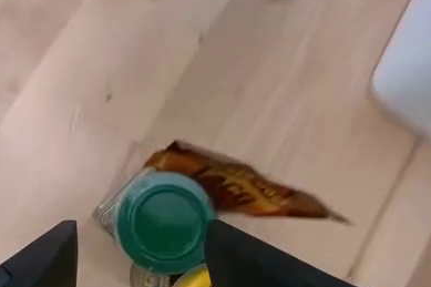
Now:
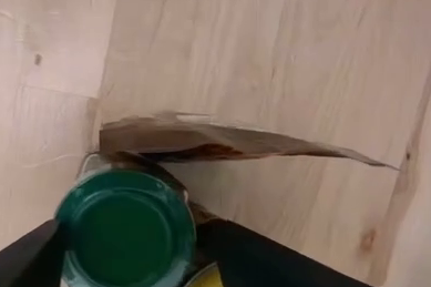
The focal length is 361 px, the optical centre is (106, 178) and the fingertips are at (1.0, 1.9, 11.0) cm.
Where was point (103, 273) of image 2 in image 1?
[146, 242]
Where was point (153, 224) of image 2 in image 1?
[184, 212]
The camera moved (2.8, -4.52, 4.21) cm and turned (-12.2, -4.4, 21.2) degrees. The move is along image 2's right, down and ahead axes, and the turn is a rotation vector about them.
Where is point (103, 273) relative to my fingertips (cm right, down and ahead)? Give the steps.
Match in image 1: (146, 242)
Lens distortion: small
Without the rotation = (146, 242) rotated by (12.2, 4.4, -21.2) degrees = (180, 143)
Shift in y = 143 - 273 = -130 px
Pixels from centre = 143 - 178 = -35 px
Depth = (focal length * move down - pixels from centre * move ahead) / shift = (361 * (-4.52) - (-35) * 4.21) / (-130) = (-1631.72 - (-147.35)) / (-130) = -1484.37 / (-130) = 11.4 cm
Right of the camera = (x - centre x) * depth / focal length = (103 - 106) * 11.4 / 361 = -0.1 cm
Down from the camera = (y - centre y) * depth / focal length = (273 - 178) * 11.4 / 361 = 3.0 cm
From the fingertips = (right, down, depth) - fingertips = (-0.1, 3.0, 11.4) - (1.0, 1.9, 11.0) = (-1.1, 1.1, 0.4) cm
Between the fingers? maybe
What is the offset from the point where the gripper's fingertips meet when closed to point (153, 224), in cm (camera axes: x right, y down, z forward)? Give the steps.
Match in image 1: (184, 212)
Lens distortion: small
Without the rotation = (184, 212) rotated by (12.2, 4.4, -21.2) degrees = (207, 100)
Shift in y = 100 - 224 = -124 px
Pixels from centre = 100 - 178 = -78 px
Depth = (focal length * move down - pixels from centre * move ahead) / shift = (361 * (-4.52) - (-78) * 4.21) / (-124) = (-1631.72 - (-328.38)) / (-124) = -1303.34 / (-124) = 10.5 cm
Right of the camera = (x - centre x) * depth / focal length = (153 - 106) * 10.5 / 361 = 1.4 cm
Down from the camera = (y - centre y) * depth / focal length = (224 - 178) * 10.5 / 361 = 1.3 cm
From the fingertips = (right, down, depth) - fingertips = (1.4, 1.3, 10.5) - (1.0, 1.9, 11.0) = (0.4, -0.6, -0.5) cm
Between the fingers? yes
